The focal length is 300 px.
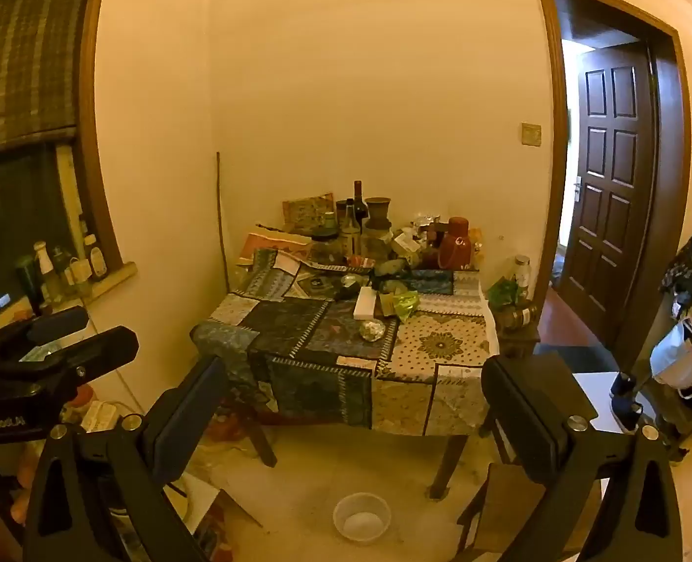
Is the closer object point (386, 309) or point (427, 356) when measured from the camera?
point (427, 356)

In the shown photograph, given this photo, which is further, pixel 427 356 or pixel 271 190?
pixel 271 190

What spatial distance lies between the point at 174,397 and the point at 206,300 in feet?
4.77

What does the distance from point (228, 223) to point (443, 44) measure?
1302mm

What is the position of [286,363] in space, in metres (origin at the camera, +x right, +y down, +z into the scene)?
(-0.133, 0.186, 0.657)

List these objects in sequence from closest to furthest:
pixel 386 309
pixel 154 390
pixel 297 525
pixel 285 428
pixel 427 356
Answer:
pixel 427 356
pixel 386 309
pixel 297 525
pixel 154 390
pixel 285 428

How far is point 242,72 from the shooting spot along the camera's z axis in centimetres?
109.0

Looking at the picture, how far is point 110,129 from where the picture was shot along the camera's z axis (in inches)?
28.86

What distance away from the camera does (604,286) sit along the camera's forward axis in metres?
1.48

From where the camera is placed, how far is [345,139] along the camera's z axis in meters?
1.14

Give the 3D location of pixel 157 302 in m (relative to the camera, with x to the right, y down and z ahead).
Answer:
(-0.786, 0.092, 1.091)

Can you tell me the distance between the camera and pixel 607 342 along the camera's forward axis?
1.42 m

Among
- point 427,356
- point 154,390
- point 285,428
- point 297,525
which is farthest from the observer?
point 285,428

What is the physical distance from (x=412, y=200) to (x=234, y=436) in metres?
1.27

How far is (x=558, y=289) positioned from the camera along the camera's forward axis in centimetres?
205.2

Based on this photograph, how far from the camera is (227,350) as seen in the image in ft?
2.31

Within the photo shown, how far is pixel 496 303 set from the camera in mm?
1075

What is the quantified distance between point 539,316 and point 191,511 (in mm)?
1533

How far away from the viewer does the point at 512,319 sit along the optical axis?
1.04 m

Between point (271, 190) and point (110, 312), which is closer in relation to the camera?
point (110, 312)

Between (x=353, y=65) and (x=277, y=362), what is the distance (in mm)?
1102

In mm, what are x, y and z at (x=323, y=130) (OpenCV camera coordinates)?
(-94, -621, 1143)

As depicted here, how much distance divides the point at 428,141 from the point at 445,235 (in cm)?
42.3
